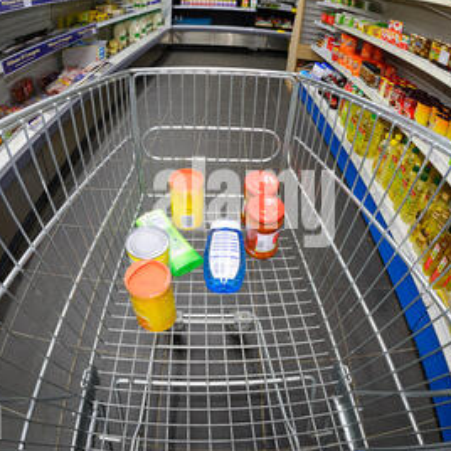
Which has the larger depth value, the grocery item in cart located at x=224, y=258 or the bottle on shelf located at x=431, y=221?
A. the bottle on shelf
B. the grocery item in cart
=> A
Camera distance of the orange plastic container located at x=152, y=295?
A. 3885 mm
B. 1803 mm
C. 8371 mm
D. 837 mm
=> D
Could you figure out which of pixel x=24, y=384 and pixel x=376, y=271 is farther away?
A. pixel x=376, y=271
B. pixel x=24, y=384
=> A
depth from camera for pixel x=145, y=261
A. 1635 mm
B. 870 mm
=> B
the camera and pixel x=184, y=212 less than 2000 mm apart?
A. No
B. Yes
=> B
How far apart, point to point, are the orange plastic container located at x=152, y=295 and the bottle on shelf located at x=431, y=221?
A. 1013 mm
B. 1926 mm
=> A
